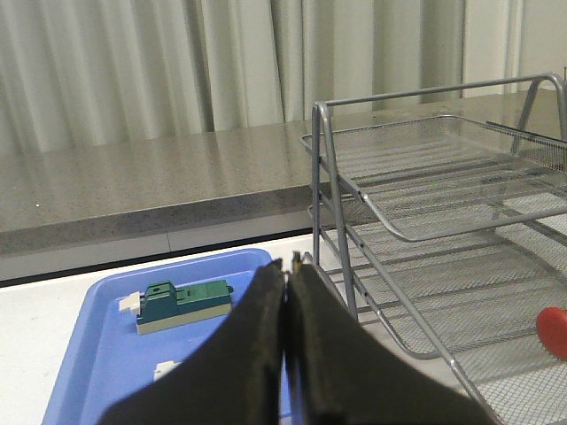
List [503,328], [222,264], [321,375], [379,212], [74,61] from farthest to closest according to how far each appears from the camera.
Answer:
[74,61], [222,264], [503,328], [379,212], [321,375]

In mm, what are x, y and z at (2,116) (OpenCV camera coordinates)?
(-738, -200, 1146)

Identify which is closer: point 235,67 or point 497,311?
point 497,311

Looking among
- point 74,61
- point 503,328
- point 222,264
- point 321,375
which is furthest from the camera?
point 74,61

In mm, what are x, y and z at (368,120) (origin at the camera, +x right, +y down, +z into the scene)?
(231, -196, 1183)

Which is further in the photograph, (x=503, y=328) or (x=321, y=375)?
(x=503, y=328)

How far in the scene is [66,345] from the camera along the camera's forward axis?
540 mm

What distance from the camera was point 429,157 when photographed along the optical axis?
0.611m

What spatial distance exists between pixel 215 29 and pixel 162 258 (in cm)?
70.4

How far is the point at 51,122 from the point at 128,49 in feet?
0.938

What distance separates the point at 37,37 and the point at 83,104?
0.627 ft

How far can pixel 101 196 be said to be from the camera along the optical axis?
2.576 feet

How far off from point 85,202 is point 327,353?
773 millimetres

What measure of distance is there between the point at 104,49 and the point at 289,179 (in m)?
0.706

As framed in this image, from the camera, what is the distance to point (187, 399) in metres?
0.062

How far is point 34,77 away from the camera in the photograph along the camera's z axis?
112.1 cm

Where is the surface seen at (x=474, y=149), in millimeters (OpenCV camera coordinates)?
(271, -62, 623)

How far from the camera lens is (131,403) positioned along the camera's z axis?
6.1cm

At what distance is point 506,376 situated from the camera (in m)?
0.428

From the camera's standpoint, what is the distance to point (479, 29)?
50.94 inches

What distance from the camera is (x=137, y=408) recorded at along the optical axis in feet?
0.196

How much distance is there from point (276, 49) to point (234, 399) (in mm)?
1251

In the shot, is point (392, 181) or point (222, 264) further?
point (222, 264)
